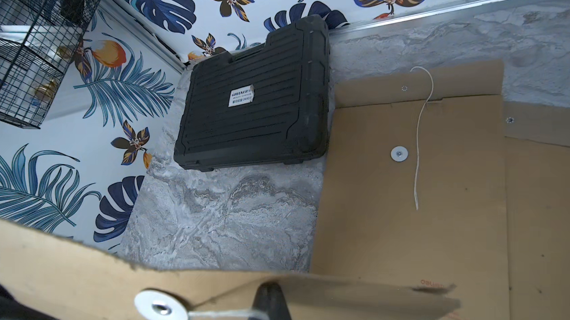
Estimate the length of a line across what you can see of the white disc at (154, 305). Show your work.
Physical size ≈ 2.9 cm
Edge pixels: (135, 297), (188, 319)
Size in pixels = √((188 − 135)² + (319 − 297)²) = 57 px
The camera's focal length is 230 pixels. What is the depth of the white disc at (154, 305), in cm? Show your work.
Distance from the camera = focal length × physical size ÷ size in pixels = 230 × 2.9 ÷ 57 = 11.7 cm
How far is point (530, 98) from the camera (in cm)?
31.2
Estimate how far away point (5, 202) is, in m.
0.514
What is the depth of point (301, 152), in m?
0.403
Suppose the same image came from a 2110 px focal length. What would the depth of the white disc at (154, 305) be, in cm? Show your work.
Distance from the camera = focal length × physical size ÷ size in pixels = 2110 × 2.9 ÷ 57 = 107.4 cm
